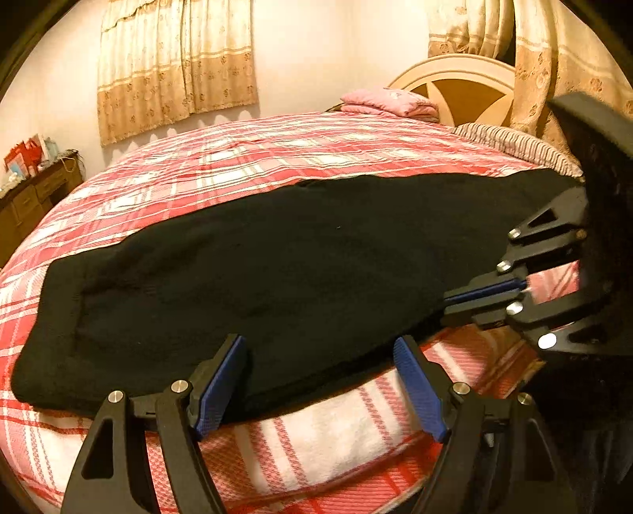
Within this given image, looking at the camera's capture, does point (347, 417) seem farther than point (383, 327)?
No

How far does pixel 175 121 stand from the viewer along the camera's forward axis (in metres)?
1.512

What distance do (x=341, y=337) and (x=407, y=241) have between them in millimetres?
93

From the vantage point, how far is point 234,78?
1.504 metres

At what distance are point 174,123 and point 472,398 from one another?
2.430 meters

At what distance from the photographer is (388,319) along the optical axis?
12.9 cm

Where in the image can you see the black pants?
(277, 269)

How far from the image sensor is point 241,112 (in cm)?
177.6

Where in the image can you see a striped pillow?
[510, 144]

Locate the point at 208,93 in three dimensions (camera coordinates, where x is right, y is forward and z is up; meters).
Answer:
(-0.946, 1.492, 1.536)

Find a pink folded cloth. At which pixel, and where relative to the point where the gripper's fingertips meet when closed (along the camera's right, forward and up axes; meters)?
[390, 102], offset (0.402, 0.955, 1.000)

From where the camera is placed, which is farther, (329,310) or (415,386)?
(329,310)

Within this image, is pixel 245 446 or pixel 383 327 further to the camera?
pixel 383 327

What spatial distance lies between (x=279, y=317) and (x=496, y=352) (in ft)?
0.477

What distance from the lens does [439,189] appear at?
0.241 meters

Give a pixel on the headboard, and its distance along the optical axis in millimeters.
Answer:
[463, 91], 956 millimeters

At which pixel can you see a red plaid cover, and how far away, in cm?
[277, 158], 35.1 cm

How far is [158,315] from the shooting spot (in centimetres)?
11.3

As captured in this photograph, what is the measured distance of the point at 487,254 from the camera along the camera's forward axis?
0.552 feet

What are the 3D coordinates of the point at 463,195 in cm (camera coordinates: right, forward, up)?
(16.9, 23.9, 9.1)

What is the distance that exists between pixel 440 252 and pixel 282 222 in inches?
4.71

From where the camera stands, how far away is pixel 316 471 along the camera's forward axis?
8.6cm
